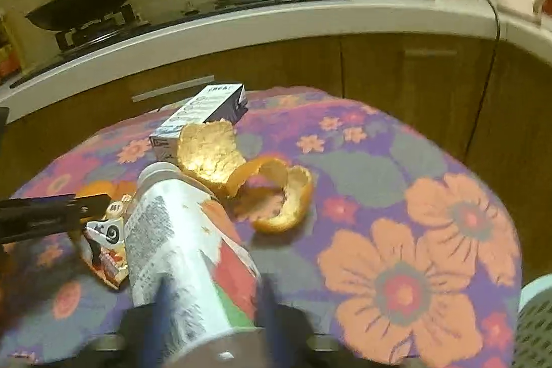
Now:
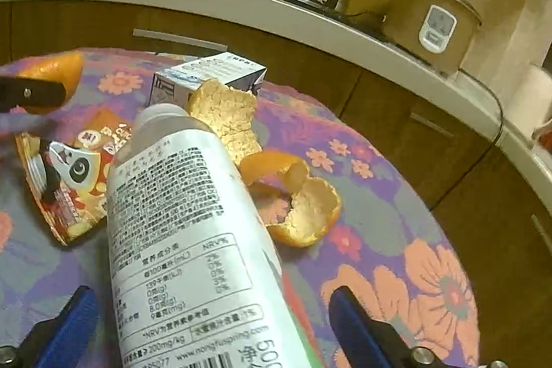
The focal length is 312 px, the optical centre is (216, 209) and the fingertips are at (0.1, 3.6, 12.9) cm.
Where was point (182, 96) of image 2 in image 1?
[175, 146]
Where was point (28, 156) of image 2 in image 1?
[77, 239]
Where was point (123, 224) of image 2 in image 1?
[131, 261]
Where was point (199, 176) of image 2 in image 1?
[161, 215]
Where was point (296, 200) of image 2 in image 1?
[287, 191]
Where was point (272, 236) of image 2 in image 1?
[256, 231]
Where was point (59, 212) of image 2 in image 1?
[106, 268]
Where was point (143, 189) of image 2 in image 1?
[136, 235]
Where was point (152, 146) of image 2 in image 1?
[139, 204]
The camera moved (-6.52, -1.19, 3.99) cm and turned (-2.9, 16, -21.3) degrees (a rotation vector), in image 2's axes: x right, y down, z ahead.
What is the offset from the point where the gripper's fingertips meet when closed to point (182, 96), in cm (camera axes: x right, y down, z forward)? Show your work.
In image 1: (175, 146)
Lens distortion: small
Corrected for the turn = (175, 146) rotated by (2.9, -16, 21.3) degrees = (114, 96)
Shift in x = 114 - 182 = -68 px
Pixels from centre = 114 - 216 = -102 px
Depth = (focal length * move right - pixels from centre * move ahead) / shift = (312 * (-6.52) - (-102) * 3.99) / (-68) = (-2034.24 - (-406.98)) / (-68) = -1627.26 / (-68) = 23.9 cm
Right of the camera: about -2.8 cm
Down from the camera: about -9.1 cm
From the fingertips = (right, down, depth) - fingertips = (-2.8, -9.1, 23.9) - (0.1, 3.6, 12.9) = (-2.9, -12.7, 11.0) cm
Is that point where the fingertips would close? no
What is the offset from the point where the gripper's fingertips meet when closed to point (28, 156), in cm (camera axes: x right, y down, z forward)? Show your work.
In image 1: (77, 239)
Lens distortion: too large to triangulate
Estimated depth: about 15.8 cm
Right of the camera: about -11.1 cm
Down from the camera: about -3.1 cm
From the fingertips = (right, down, depth) - fingertips = (-11.1, -3.1, 15.8) - (0.1, 3.6, 12.9) = (-11.2, -6.7, 2.9) cm
Is that point where the fingertips would close? no
